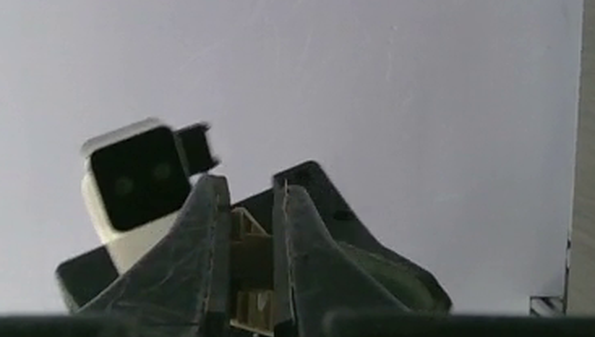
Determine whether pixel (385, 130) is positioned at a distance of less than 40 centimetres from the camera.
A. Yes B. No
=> B. No
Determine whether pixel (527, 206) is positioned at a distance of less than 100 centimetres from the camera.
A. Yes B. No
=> A. Yes
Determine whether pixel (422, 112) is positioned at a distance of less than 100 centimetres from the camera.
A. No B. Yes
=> B. Yes
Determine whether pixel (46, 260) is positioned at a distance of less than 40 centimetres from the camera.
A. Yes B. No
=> B. No
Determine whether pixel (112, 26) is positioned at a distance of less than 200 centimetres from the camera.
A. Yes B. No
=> A. Yes
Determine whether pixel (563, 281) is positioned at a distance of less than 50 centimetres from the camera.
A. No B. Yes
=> A. No
